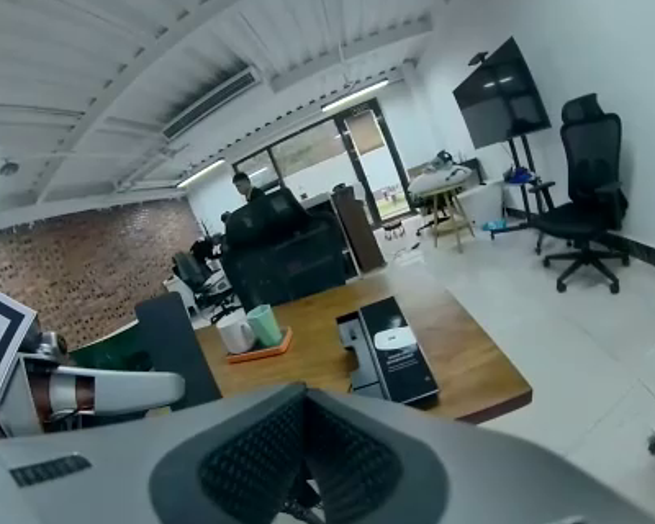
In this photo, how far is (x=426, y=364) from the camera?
1.027 feet

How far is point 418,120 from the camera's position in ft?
12.379

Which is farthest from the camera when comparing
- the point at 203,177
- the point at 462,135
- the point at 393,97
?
the point at 203,177

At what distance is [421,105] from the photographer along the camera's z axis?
3.535m

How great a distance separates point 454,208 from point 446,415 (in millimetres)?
2997

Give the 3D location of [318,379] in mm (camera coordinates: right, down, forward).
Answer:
(-14, 213, 425)

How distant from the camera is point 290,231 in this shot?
0.887 meters

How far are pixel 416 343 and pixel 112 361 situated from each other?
335.9 cm

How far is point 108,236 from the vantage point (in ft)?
9.720

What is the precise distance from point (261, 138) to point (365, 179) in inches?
78.55

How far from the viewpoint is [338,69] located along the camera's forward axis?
2.951m

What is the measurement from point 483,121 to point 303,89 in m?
2.635

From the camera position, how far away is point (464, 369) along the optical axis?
31.6cm

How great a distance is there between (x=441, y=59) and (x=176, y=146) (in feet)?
11.904

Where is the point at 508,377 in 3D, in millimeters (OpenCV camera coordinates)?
(238, 148, 271)

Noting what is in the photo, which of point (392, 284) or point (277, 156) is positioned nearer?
point (392, 284)

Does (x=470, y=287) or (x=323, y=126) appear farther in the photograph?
(x=323, y=126)

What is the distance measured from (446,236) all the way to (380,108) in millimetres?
2588

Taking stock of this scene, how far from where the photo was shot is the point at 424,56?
111.84 inches

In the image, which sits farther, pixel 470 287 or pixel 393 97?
pixel 393 97

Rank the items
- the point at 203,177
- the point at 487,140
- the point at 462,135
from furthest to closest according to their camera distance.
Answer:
1. the point at 203,177
2. the point at 462,135
3. the point at 487,140

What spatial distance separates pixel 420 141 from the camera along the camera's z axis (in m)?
3.886

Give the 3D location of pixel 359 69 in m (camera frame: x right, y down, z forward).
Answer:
(0.538, -2.902, 3.210)
